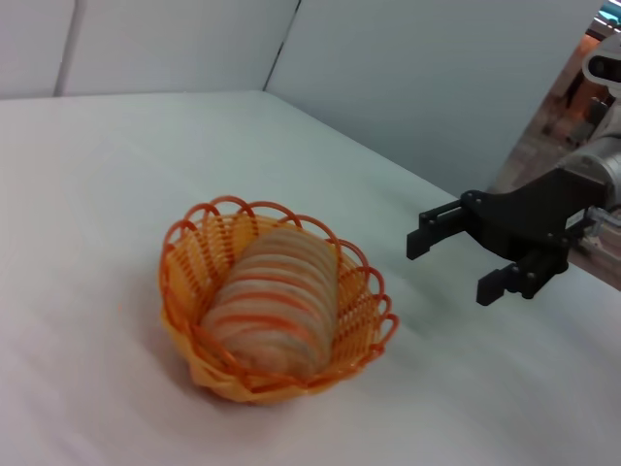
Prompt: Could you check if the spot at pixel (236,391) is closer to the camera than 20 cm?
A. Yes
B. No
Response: B. No

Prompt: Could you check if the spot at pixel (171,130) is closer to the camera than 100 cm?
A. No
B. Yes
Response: B. Yes

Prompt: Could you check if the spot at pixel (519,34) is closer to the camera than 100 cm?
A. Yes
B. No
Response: A. Yes

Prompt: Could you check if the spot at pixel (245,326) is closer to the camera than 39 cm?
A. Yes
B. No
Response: A. Yes

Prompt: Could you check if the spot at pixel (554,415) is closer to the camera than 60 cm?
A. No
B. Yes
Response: B. Yes

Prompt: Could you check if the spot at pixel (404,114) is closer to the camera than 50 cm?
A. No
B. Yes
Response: A. No

